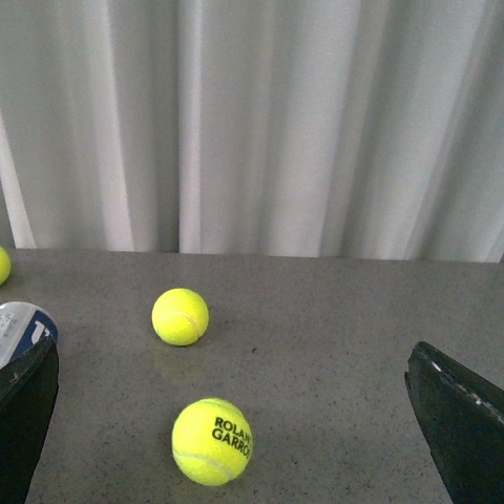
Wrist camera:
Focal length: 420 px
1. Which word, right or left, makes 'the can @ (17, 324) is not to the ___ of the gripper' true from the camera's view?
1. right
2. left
1.
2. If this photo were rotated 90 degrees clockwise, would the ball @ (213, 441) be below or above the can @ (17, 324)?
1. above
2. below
2.
